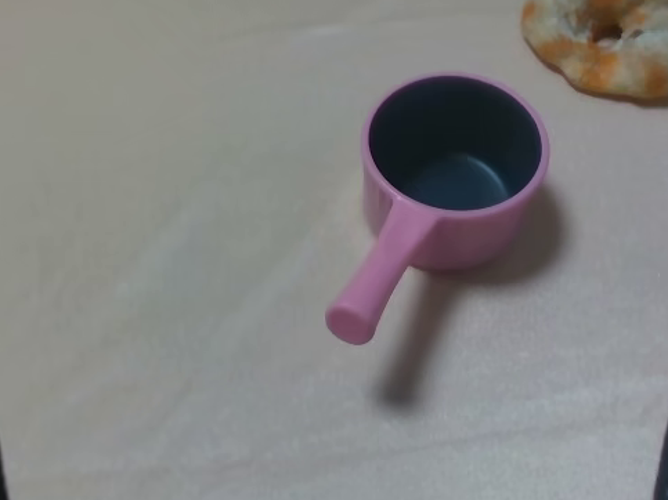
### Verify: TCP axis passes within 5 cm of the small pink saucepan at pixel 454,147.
No.

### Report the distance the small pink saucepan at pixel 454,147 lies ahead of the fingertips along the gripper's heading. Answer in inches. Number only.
13

